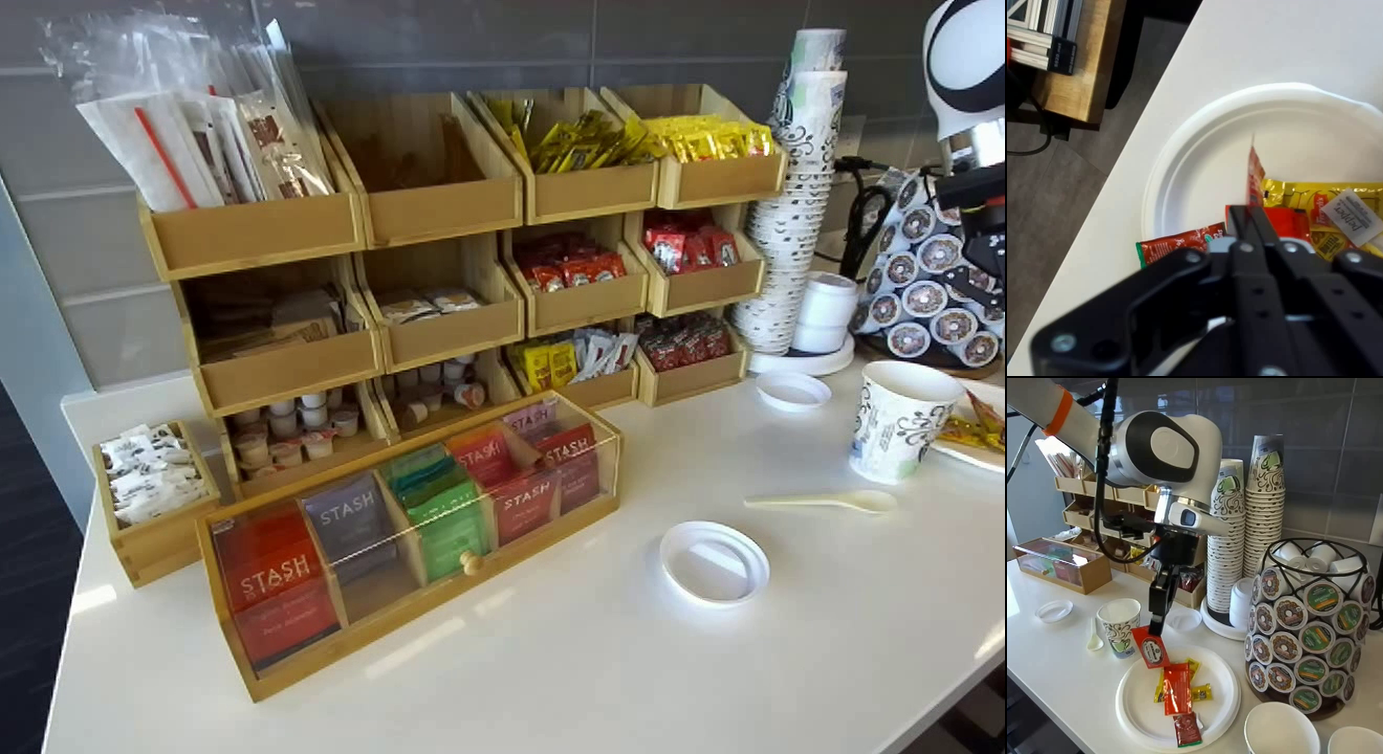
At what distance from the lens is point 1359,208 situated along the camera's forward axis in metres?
0.28

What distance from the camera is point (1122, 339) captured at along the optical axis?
8.7cm

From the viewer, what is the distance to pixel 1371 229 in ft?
0.90

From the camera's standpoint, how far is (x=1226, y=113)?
0.950ft

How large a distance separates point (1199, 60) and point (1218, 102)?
4.7 cm

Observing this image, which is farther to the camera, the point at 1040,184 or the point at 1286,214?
the point at 1040,184

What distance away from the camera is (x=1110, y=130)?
1352 millimetres

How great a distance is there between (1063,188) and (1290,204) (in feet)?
4.29

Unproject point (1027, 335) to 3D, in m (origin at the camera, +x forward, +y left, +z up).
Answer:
(0.420, 0.187, -0.165)

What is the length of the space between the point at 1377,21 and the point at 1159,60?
105.4 centimetres

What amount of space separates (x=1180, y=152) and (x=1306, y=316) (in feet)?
0.72

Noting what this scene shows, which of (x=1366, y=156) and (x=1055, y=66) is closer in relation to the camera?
(x=1366, y=156)

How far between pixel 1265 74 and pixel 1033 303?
62.79 inches

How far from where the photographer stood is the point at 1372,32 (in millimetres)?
267

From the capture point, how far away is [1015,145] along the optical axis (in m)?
1.53

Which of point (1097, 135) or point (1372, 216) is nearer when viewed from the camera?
point (1372, 216)

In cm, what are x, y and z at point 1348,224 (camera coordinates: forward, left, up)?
(28.0, -10.9, -2.6)

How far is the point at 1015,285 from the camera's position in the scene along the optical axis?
1618 mm

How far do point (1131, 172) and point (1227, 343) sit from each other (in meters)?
0.27

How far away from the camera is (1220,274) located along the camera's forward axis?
0.402 ft

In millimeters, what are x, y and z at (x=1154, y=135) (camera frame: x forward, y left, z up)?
(336, 36, 46)

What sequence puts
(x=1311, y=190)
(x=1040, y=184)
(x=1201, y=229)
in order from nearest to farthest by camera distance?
(x=1311, y=190) < (x=1201, y=229) < (x=1040, y=184)

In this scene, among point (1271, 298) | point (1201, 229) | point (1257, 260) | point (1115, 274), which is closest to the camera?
point (1271, 298)
